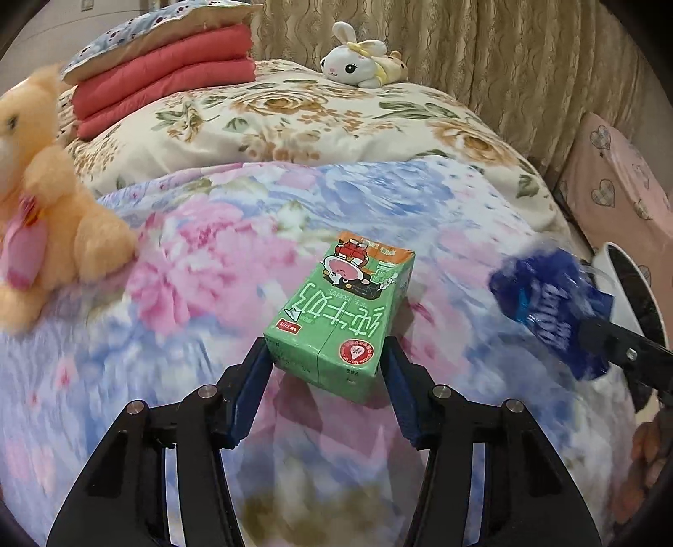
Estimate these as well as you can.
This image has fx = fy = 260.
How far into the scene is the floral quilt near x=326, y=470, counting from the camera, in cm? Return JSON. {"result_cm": 9.7}
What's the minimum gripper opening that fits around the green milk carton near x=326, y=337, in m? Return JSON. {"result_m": 0.044}
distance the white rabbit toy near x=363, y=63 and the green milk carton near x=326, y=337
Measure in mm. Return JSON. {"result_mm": 690}
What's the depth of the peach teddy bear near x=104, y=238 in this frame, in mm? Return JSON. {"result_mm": 144}
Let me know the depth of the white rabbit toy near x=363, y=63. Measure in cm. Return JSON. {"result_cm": 48.8}
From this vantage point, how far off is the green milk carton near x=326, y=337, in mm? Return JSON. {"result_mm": 97}
